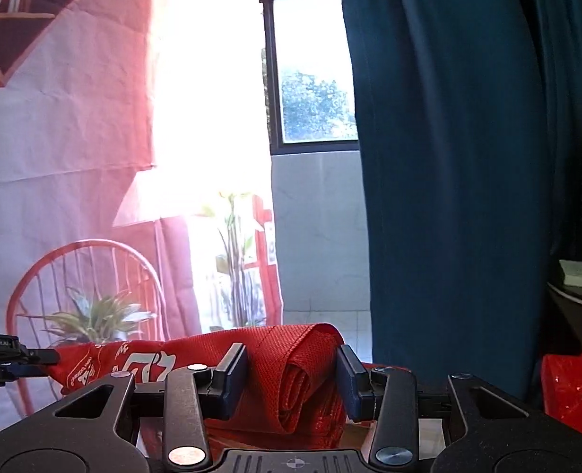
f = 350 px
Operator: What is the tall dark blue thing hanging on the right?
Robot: A curtain
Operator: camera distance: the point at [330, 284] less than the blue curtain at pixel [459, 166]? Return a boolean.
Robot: false
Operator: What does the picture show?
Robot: A black two-fingered gripper is in front of a bunched-up red cloth, with curtains and a bright window behind it.
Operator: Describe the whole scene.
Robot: A black gripper reaches towards a folded red fabric item with white markings. Behind it are a pale pink sheet printed with a chair and plants, a window with a tree outside, and a dark blue curtain. Strong daylight comes in from the window side.
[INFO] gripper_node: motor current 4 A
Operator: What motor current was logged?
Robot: The logged motor current was 4 A.
